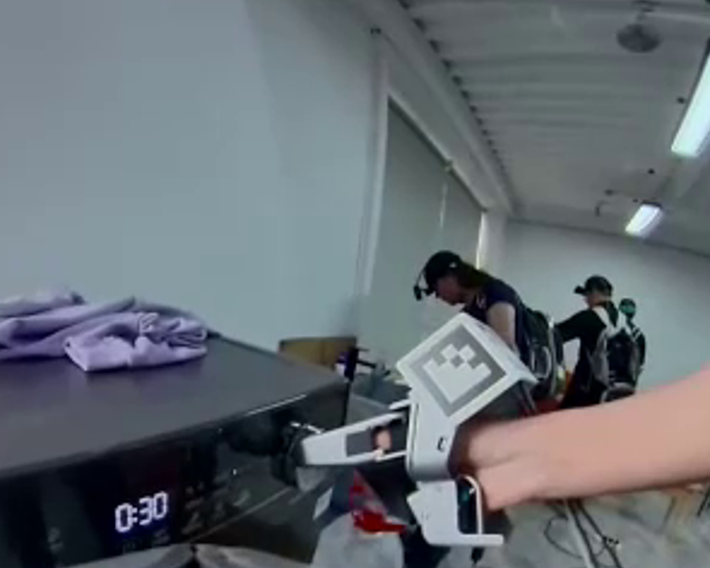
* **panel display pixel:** (x=140, y=516)
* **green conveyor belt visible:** no
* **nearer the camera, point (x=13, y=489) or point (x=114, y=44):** point (x=13, y=489)
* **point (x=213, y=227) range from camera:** 1096 mm
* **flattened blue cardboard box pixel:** no flattened blue cardboard box in view
